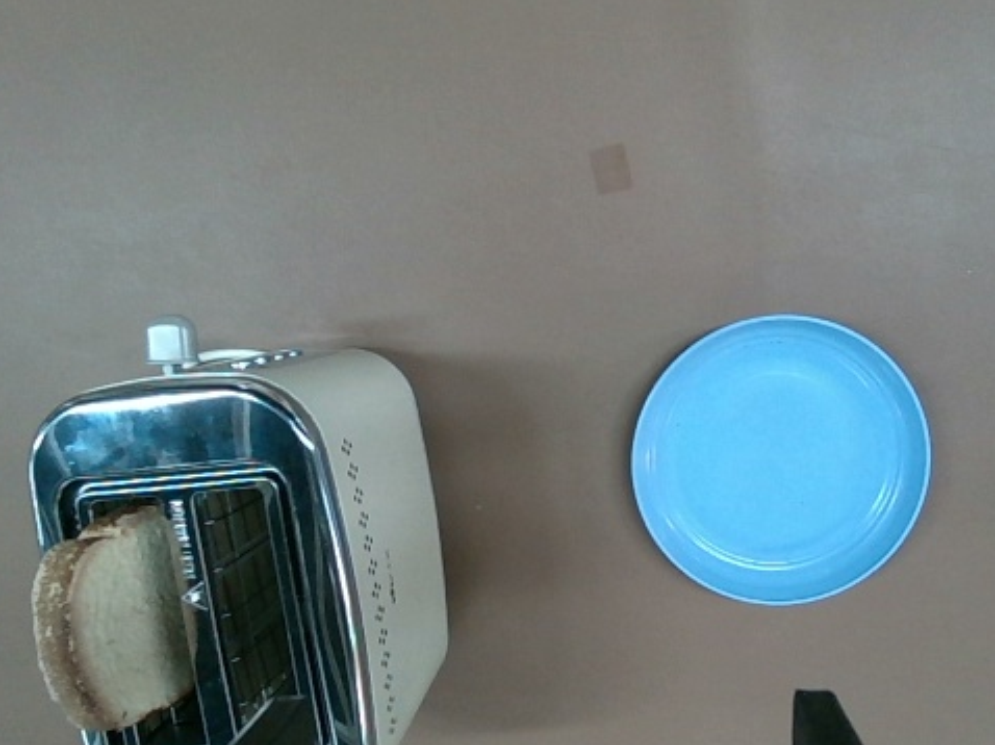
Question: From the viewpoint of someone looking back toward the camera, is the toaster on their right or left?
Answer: Right

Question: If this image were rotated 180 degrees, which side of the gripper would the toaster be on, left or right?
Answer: Right

